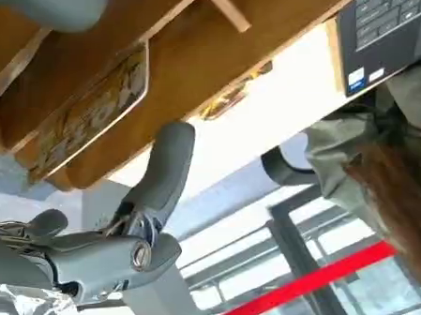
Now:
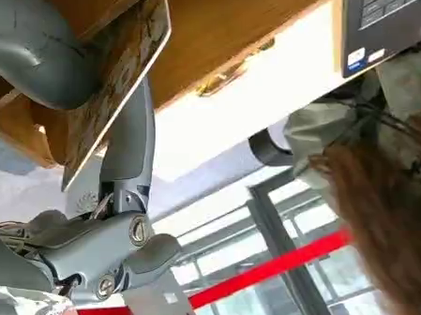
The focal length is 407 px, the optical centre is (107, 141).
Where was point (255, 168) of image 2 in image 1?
[271, 189]
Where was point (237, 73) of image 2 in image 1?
[239, 97]
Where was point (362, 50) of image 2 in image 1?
[361, 70]
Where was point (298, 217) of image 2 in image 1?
[322, 238]
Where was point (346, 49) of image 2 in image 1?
[345, 69]
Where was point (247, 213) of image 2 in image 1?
[267, 234]
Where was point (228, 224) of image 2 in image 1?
[248, 246]
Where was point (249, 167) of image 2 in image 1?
[266, 188]
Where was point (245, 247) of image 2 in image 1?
[267, 270]
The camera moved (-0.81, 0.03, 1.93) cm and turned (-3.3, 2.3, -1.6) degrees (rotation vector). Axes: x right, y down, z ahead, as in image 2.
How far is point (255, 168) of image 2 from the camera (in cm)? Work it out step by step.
Match in image 1: (271, 189)
Lens distortion: small
With the camera's turn undone = (271, 189) rotated by (3.3, -2.3, 1.6) degrees = (250, 169)
Parallax in x = 250 − 255 = -5 px, too small to triangulate
Depth ≈ 317.8 cm
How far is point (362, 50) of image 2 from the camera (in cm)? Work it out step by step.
Match in image 1: (361, 70)
Lens distortion: small
With the camera's turn undone = (361, 70) rotated by (3.3, -2.3, 1.6) degrees = (344, 54)
Parallax in x = 344 − 362 = -18 px
Pixels from centre = 344 − 107 = 237 px
Depth = (focal length × move right − pixels from centre × move ahead) ÷ parallax = (407 × (-0.81) − 237 × 1.93) ÷ (-18) = (-329.67 − 457.41) ÷ (-18) = -787.08 ÷ (-18) = 43.7 cm
